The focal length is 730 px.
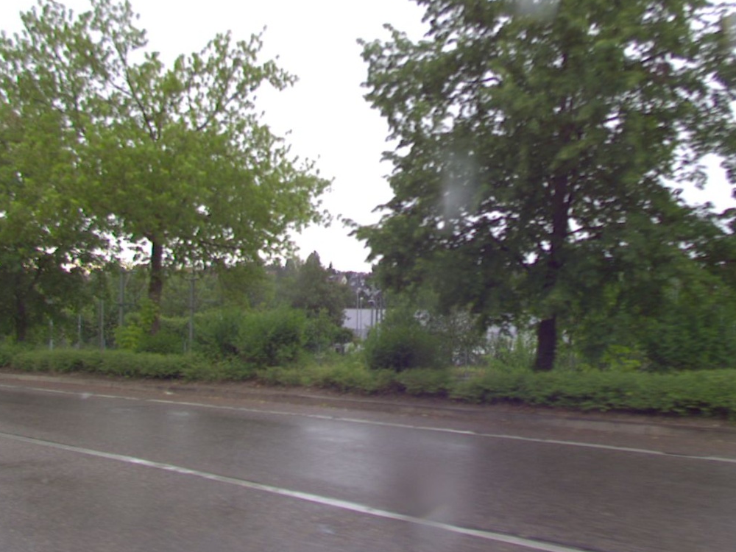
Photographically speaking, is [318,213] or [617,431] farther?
[318,213]

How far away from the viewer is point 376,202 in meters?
12.4

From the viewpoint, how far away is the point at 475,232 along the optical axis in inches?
500

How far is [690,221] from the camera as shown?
10457mm

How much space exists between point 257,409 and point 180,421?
4.55ft

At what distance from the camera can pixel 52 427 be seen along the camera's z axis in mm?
9690

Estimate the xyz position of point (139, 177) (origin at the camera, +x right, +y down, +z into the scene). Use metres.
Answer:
(-4.93, -2.05, 16.18)

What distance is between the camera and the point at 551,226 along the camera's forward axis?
1255 centimetres

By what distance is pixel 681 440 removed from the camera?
7.91m

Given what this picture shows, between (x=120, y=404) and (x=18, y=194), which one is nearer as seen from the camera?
(x=120, y=404)

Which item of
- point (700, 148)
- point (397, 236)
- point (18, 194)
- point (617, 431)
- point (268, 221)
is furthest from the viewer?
point (268, 221)

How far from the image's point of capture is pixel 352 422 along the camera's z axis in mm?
9572

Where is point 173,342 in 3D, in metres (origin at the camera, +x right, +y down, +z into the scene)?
(-4.65, 1.56, 17.69)

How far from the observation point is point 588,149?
921 centimetres

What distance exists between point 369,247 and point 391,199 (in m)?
0.95

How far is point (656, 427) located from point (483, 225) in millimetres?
4727

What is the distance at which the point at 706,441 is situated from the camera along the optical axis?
8268 millimetres

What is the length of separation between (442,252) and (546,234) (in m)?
1.86

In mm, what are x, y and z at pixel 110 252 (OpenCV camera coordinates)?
(-8634, -729, 25015)

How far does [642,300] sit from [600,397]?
3.53 meters

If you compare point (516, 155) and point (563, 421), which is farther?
point (516, 155)

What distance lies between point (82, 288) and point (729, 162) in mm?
22016

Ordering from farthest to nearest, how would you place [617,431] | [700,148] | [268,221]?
[268,221] → [700,148] → [617,431]
